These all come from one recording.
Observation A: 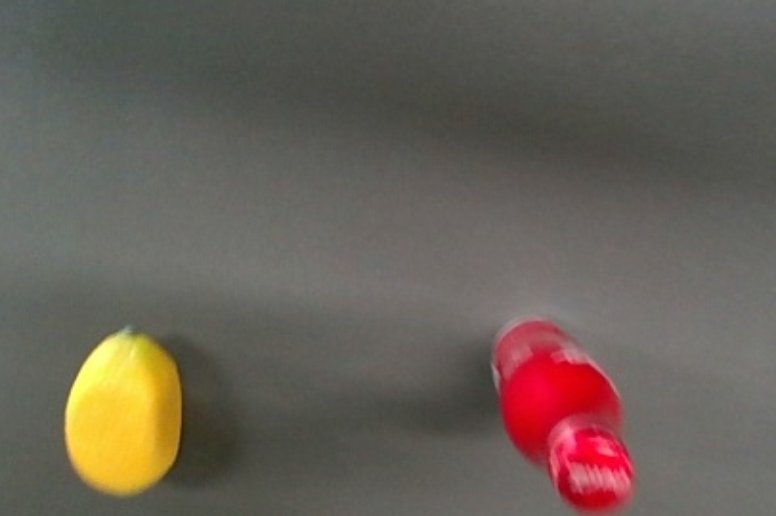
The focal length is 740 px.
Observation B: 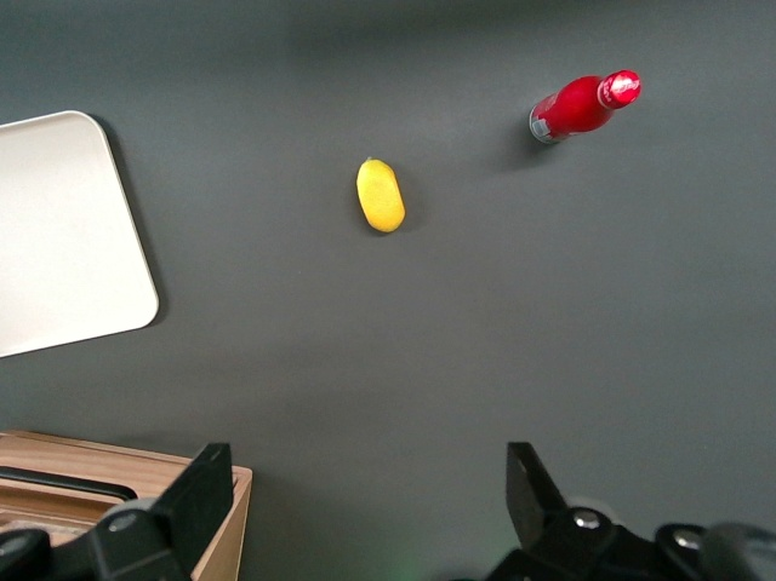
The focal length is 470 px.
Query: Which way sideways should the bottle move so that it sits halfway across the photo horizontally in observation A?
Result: left
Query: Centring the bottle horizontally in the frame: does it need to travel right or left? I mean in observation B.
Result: left
